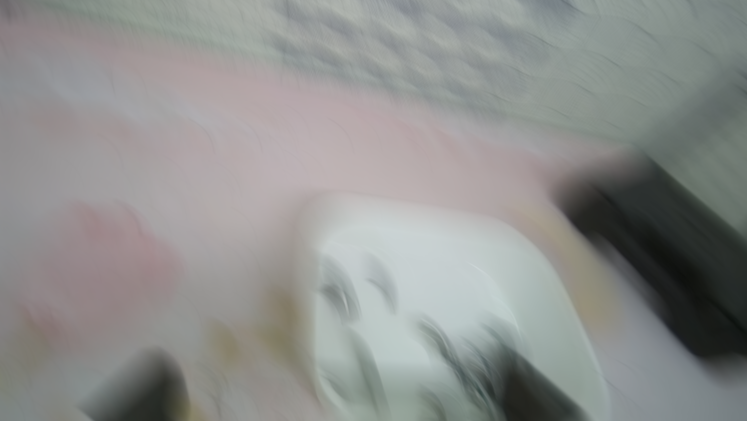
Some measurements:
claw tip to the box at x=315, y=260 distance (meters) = 0.174
